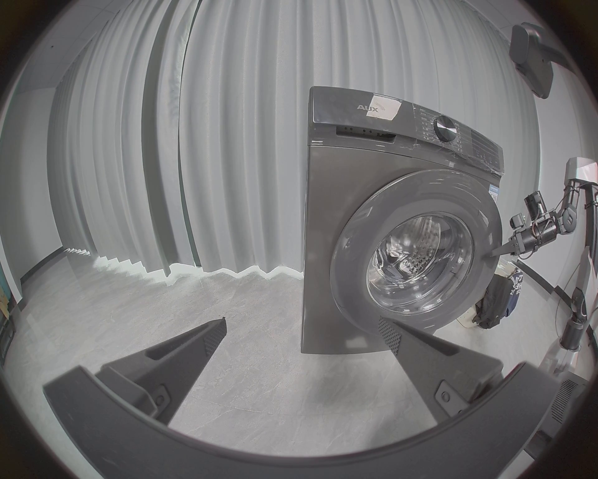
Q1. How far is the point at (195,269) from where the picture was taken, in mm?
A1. 1054 mm.

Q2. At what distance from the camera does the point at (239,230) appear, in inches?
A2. 38.0 in.

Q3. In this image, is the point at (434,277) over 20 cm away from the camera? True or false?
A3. True.

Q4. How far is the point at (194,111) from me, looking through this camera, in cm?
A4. 65.0 cm.

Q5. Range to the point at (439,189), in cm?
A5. 26.6 cm.

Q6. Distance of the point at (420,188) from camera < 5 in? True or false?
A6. False.

